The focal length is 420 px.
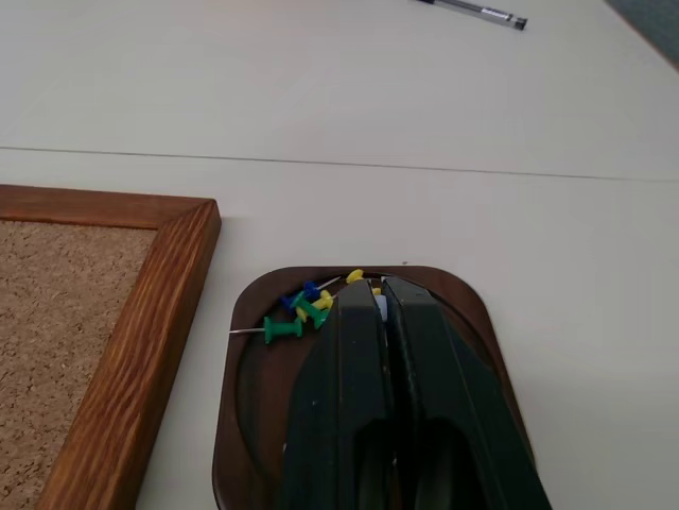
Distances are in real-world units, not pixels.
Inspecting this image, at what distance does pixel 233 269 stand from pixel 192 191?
51 mm

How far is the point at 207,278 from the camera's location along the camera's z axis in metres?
0.165

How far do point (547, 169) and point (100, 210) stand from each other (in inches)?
8.74

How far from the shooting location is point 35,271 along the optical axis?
14.8 cm

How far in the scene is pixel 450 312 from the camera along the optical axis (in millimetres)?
150

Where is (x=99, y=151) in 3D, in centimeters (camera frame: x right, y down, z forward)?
(-11.9, -5.3, 21.0)

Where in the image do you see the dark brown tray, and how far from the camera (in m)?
[472, 319], 0.146 m

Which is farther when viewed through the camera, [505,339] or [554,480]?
[505,339]

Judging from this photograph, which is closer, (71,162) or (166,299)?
(166,299)

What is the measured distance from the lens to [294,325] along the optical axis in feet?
0.457

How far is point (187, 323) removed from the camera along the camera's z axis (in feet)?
0.480

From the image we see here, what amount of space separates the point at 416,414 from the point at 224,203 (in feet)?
0.505

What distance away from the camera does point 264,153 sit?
0.720ft

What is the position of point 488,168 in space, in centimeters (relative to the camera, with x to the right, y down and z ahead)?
(8.4, -4.7, 22.5)

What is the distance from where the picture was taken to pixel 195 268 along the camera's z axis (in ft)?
0.498

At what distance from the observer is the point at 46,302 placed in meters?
0.141

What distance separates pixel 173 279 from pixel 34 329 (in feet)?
0.148
